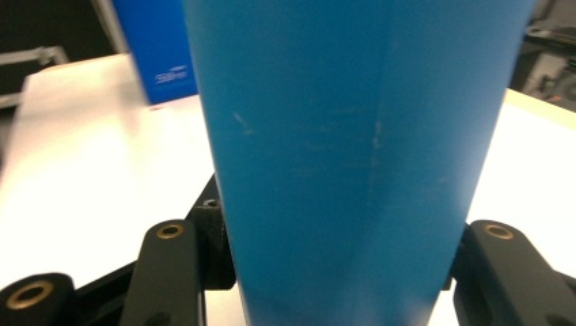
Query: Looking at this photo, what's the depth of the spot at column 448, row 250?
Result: I'd say 2.5 inches.
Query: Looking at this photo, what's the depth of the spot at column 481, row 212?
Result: I'd say 8.6 inches.
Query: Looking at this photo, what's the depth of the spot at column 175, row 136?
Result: I'd say 12.1 inches.
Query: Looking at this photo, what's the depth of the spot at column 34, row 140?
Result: I'd say 12.1 inches.
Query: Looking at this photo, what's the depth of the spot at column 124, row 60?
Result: I'd say 19.2 inches.
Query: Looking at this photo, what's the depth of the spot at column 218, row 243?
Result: I'd say 3.1 inches.
